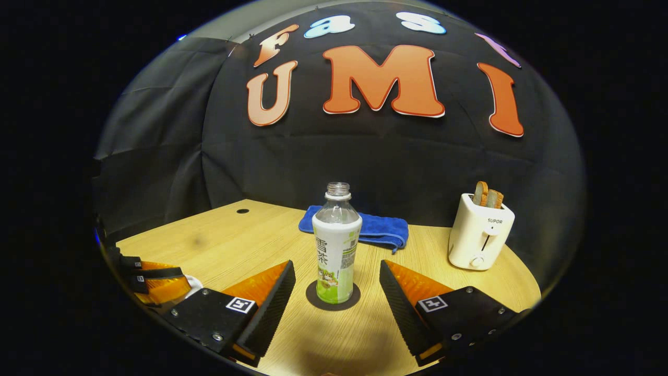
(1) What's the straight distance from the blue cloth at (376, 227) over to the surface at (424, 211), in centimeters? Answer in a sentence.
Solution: A string stretched from the blue cloth at (376, 227) to the surface at (424, 211) would measure 17.1 centimeters.
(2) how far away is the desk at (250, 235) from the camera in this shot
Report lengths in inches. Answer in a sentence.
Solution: The distance from the camera to the desk at (250, 235) is 16.3 inches.
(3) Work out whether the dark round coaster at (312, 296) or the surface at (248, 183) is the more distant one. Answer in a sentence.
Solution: From the camera's viewpoint, the farther of the dark round coaster at (312, 296) and the surface at (248, 183) is the surface at (248, 183).
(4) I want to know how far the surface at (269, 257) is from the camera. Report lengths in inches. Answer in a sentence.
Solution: The distance from the camera to the surface at (269, 257) is 12.8 inches.
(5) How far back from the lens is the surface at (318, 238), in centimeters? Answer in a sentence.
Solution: In camera coordinates, the surface at (318, 238) has a depth of 18.0 centimeters.
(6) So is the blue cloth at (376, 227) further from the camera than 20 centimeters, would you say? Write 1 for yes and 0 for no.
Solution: 1
